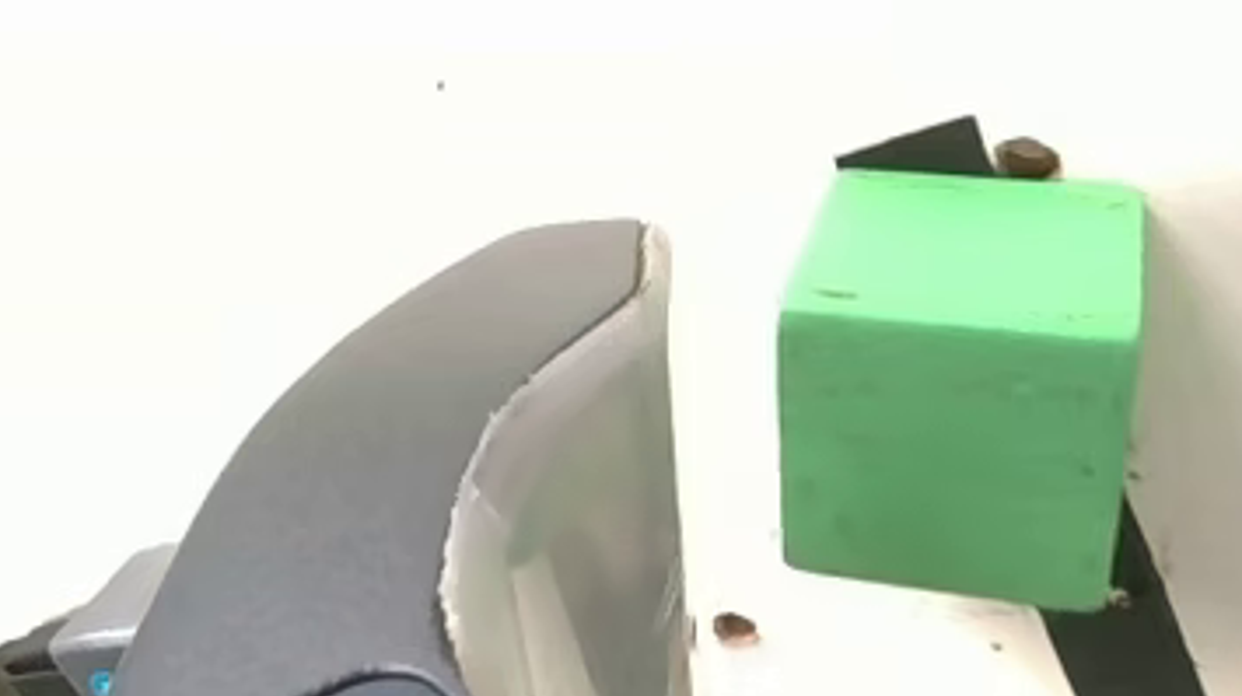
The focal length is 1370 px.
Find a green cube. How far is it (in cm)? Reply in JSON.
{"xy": [963, 382], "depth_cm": 15.6}
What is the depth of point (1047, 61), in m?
0.17
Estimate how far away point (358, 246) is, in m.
0.22
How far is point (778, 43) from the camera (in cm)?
18.2
